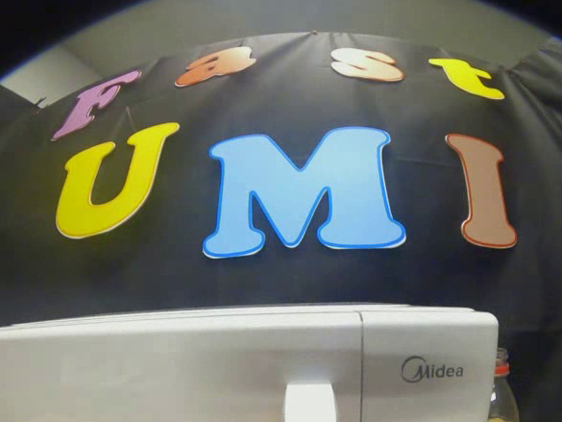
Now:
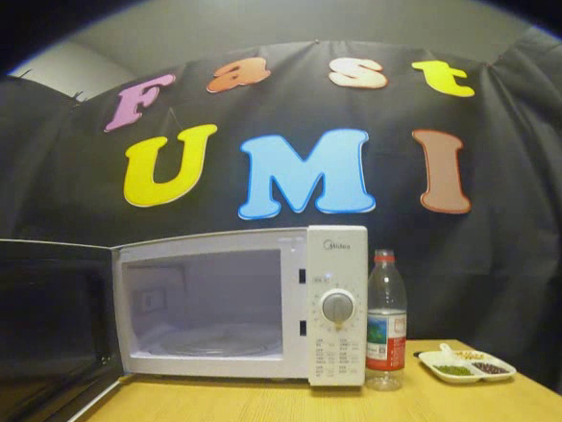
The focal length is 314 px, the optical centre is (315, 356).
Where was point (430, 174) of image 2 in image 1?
[471, 194]
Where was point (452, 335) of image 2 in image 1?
hidden
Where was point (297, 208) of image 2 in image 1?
[290, 240]
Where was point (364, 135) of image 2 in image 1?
[384, 135]
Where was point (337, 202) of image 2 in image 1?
[350, 232]
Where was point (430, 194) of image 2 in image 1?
[473, 222]
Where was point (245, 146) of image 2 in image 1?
[216, 150]
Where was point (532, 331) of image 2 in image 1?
out of view
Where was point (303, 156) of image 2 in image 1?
[297, 163]
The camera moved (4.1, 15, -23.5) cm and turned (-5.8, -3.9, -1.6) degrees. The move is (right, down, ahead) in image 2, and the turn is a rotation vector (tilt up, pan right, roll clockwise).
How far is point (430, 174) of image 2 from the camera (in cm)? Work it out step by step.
Same point in image 1: (471, 194)
Lens distortion: too large to triangulate
Estimated depth ≈ 64.4 cm
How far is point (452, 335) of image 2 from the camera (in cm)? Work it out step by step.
Same point in image 1: hidden, so can't triangulate
Estimated depth ≈ 77.5 cm
